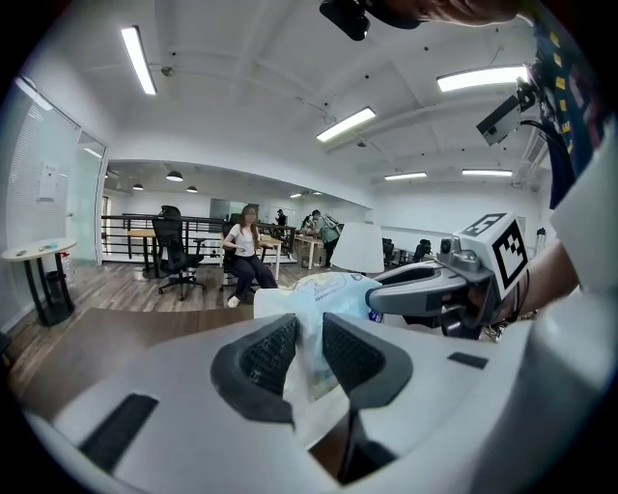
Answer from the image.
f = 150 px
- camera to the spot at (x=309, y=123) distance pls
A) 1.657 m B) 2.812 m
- B)
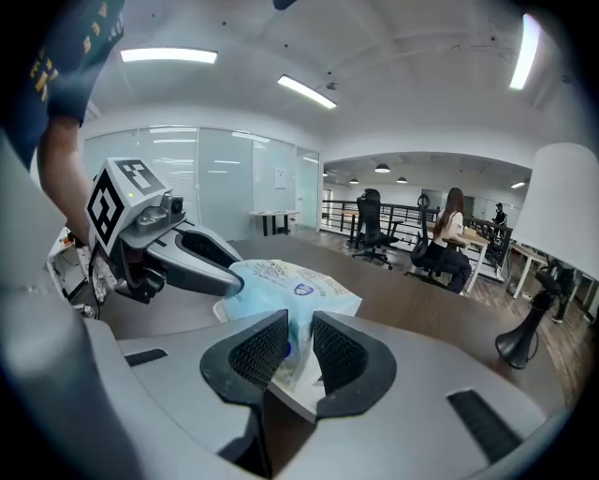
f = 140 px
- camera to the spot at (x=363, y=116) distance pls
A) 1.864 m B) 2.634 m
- B)
